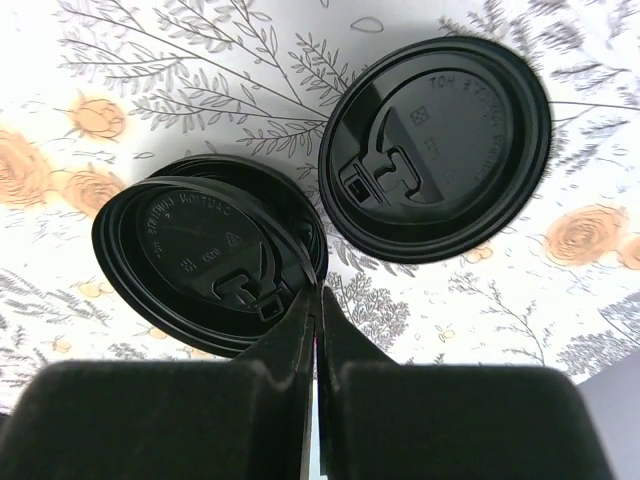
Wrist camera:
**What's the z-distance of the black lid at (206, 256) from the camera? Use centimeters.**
16.8 cm

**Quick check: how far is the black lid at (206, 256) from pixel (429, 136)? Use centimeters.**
10.6 cm

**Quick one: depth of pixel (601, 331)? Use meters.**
0.244 m

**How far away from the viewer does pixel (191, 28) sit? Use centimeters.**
14.0 cm

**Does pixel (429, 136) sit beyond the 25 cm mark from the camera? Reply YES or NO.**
NO

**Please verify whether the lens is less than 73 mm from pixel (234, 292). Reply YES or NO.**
NO

